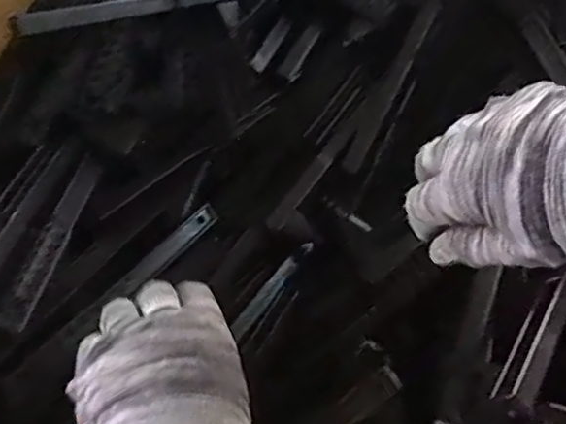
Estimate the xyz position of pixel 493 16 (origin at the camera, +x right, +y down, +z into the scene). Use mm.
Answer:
(158, -149, 479)

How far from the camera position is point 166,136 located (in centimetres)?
44.0

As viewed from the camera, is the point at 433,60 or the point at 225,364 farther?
the point at 433,60

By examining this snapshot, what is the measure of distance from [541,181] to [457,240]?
6.3 cm

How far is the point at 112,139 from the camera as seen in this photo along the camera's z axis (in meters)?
0.430

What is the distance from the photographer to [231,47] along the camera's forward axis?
1.537ft

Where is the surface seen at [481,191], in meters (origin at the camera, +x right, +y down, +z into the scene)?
(0.084, -0.009, 0.272)

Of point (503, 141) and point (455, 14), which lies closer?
point (503, 141)

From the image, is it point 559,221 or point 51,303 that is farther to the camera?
point 51,303

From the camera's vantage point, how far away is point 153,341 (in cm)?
27.1

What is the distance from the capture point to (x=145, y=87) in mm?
436

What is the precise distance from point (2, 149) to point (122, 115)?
0.288 feet

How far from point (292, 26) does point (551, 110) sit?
262mm

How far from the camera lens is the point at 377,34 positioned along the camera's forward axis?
1.618ft

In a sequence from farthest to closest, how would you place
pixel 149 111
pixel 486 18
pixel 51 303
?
1. pixel 486 18
2. pixel 149 111
3. pixel 51 303

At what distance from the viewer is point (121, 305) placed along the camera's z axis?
30.8cm

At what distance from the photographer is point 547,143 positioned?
0.860 ft

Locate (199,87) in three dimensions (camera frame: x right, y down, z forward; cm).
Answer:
(-6.3, -9.4, 45.5)

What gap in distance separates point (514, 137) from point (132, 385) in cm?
19.4

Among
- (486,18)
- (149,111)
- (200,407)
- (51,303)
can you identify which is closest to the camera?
(200,407)

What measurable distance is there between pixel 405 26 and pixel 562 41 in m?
0.111

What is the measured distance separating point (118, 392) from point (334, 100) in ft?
0.987

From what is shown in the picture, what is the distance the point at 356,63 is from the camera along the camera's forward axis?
0.490 m
